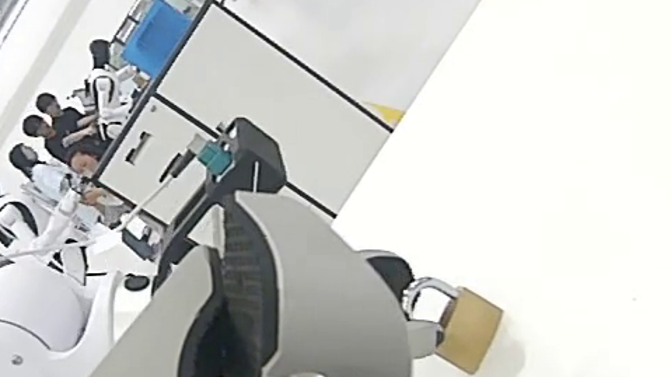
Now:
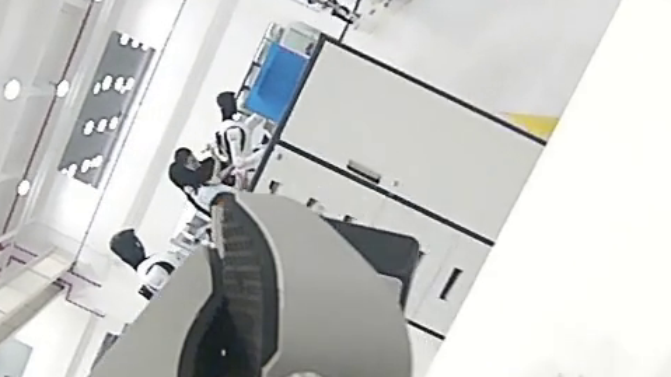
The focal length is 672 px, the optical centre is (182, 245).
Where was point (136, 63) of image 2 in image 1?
out of view
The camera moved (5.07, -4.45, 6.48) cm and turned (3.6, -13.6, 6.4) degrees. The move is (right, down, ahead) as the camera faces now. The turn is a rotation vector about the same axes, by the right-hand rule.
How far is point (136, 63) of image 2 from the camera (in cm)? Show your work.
Match in image 1: out of view, so can't triangulate
Estimated depth ~ 654.8 cm
